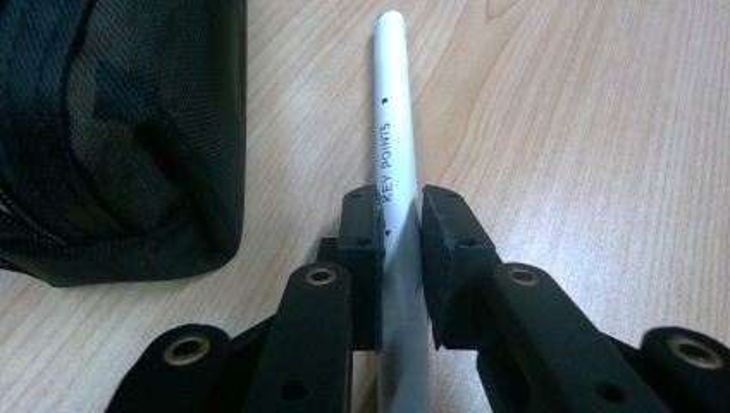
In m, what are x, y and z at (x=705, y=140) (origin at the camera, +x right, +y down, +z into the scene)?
(0.122, -0.023, 0.132)

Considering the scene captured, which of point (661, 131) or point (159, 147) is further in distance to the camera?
point (661, 131)

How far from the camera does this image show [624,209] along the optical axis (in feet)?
0.39

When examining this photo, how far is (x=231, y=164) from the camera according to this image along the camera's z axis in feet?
0.30

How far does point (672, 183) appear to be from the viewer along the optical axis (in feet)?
0.41

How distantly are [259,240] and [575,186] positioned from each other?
0.339ft

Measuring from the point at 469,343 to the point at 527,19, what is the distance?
0.14 meters

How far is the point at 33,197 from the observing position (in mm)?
63

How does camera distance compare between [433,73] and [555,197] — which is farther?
[433,73]

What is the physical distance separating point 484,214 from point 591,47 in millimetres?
95

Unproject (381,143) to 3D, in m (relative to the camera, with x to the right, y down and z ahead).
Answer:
(0.005, -0.018, 0.107)

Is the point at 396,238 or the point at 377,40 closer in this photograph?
the point at 396,238

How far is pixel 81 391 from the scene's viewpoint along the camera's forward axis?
0.09 meters

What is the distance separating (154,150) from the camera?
0.07 meters

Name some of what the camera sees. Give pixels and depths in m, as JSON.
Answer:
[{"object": "black fabric pouch", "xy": [112, 138], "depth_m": 0.060}, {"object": "white pen", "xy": [395, 129], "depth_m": 0.106}, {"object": "wooden table", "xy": [603, 129], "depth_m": 0.133}]

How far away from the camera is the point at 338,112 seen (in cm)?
13.4

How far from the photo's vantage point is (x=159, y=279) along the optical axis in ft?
0.32

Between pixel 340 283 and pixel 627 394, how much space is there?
45mm
